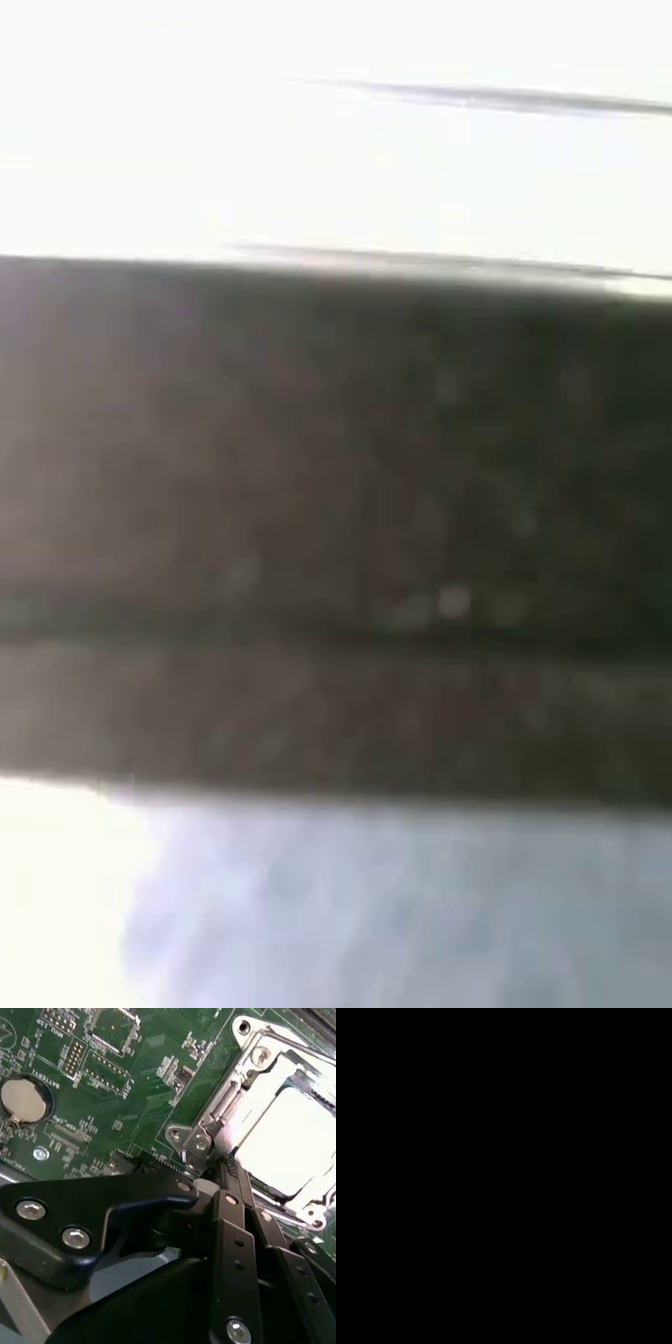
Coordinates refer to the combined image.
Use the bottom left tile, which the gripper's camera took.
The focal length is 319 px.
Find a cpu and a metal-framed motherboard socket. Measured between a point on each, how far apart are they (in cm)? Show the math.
Cpu: at (290, 1131), depth ≈ 14.7 cm
Metal-framed motherboard socket: at (226, 1104), depth ≈ 14.3 cm
Difference across the image ≈ 3.2 cm
Depth difference = 14.7 - 14.3 = 0.4 cm
Total distance = sqrt(difference across the image^2 + depth difference^2) = sqrt(3.2^2 + 0.4^2) = 3.2 cm
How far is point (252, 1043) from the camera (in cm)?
13.2
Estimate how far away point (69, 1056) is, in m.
0.14
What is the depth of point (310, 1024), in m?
0.13
